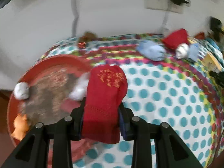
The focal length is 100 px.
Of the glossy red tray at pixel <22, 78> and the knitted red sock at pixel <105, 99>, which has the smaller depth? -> knitted red sock
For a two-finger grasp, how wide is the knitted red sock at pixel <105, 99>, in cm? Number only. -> 3.5
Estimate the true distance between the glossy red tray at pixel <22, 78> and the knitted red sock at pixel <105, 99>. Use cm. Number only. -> 34.3
